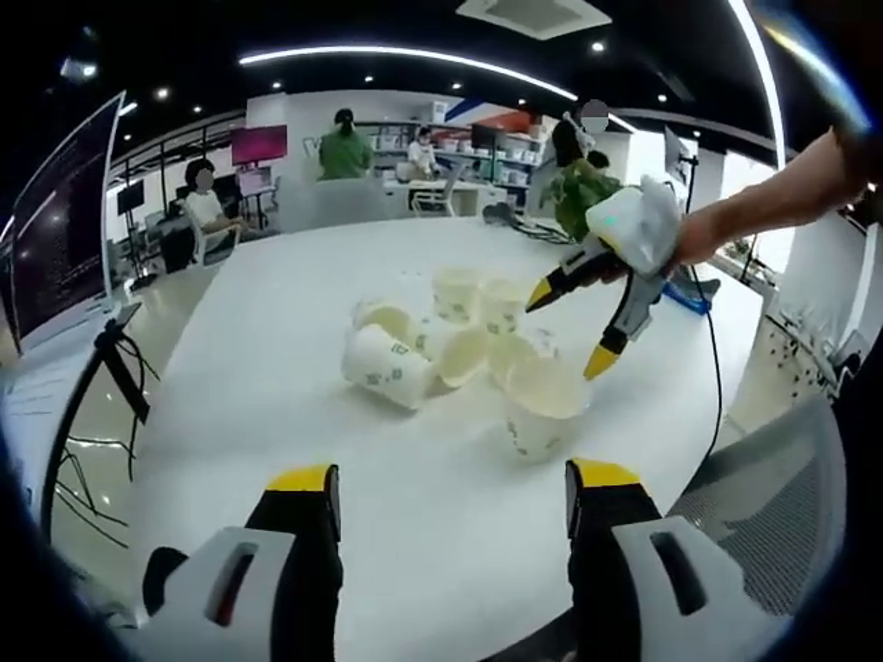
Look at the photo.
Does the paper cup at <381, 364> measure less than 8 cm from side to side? Yep
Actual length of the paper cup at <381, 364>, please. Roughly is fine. Around 10 cm
